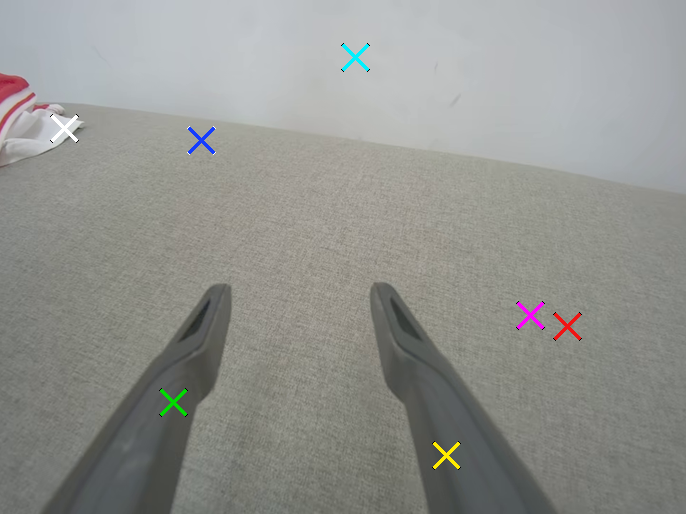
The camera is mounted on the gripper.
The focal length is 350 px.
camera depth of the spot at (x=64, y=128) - 31.2 cm
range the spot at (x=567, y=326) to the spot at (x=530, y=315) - 1.7 cm
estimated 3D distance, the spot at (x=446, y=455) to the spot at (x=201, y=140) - 32.5 cm
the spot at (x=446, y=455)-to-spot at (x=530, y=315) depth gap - 11.9 cm
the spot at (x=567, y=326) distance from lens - 18.0 cm
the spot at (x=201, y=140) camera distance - 31.4 cm
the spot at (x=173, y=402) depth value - 6.5 cm
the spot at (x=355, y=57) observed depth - 42.8 cm
